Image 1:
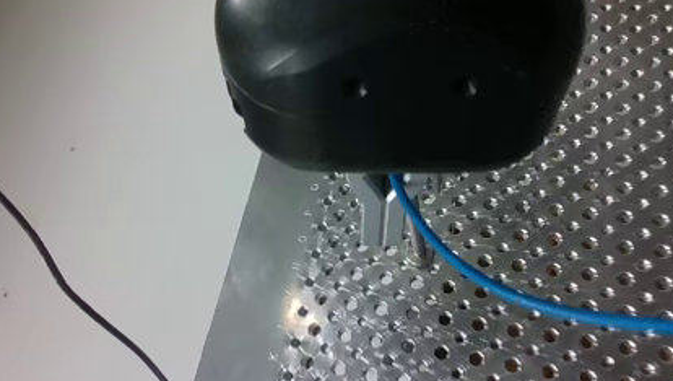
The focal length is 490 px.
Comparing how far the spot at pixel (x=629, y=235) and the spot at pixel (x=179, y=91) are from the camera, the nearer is the spot at pixel (x=629, y=235).
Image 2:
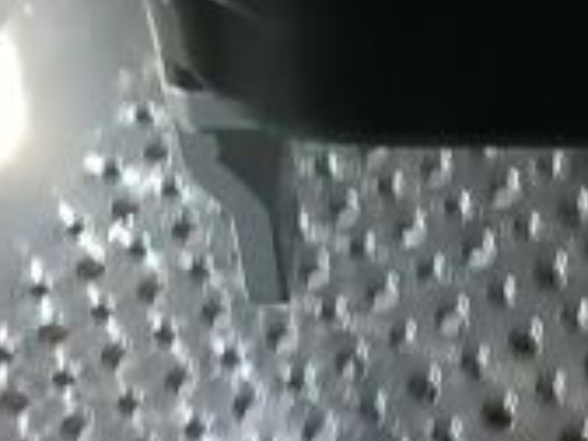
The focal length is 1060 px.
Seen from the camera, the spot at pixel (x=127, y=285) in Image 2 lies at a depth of 30 cm.
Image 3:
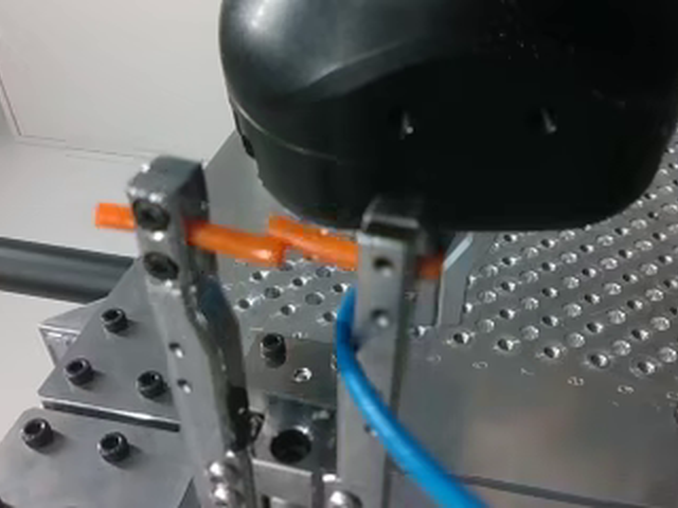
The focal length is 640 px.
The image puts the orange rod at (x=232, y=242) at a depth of 7 cm.
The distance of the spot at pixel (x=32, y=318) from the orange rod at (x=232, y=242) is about 137 cm.
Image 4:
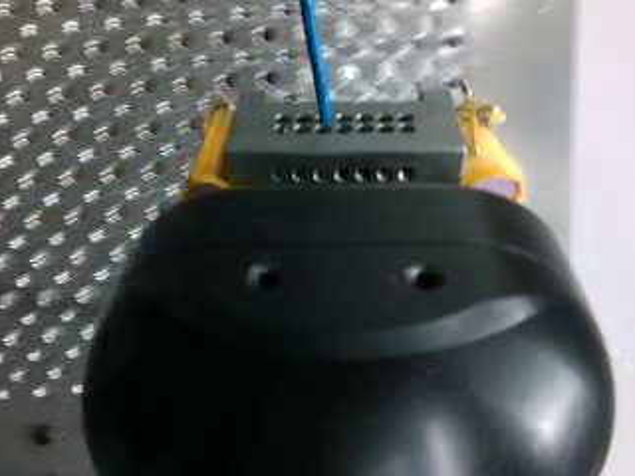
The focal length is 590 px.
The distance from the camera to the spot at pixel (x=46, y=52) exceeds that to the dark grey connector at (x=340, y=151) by 17 cm.
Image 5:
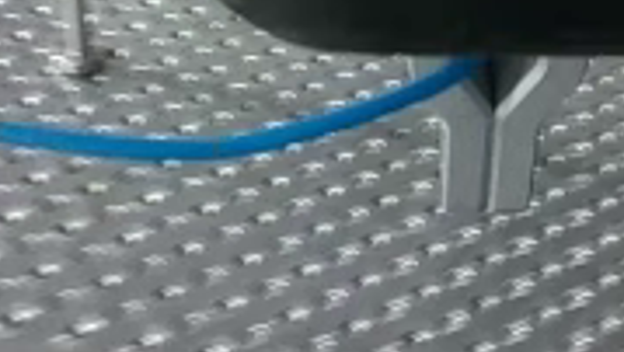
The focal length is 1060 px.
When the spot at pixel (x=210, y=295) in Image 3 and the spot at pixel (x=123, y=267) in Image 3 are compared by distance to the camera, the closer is the spot at pixel (x=210, y=295) in Image 3.
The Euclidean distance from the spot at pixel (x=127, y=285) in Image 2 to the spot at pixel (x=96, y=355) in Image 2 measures 2 cm.
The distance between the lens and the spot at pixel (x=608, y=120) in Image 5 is 43 cm.
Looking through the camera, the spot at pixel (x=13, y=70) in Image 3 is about 164 cm away.
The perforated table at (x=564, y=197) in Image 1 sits 32 cm from the camera.
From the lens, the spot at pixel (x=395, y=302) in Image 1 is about 31 cm away.
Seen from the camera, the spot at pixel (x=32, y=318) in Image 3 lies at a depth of 131 cm.
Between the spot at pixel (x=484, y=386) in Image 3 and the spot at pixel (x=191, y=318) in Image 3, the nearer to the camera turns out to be the spot at pixel (x=191, y=318) in Image 3.
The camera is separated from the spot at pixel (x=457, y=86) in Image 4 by 30 cm.
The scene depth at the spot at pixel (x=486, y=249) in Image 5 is 36 cm.
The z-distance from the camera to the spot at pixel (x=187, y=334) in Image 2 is 29 cm.
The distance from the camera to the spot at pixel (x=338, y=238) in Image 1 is 34 cm.
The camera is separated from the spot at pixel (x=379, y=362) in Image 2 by 27 cm.
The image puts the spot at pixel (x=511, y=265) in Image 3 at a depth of 32 cm.
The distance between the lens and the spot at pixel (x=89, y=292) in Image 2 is 30 cm.
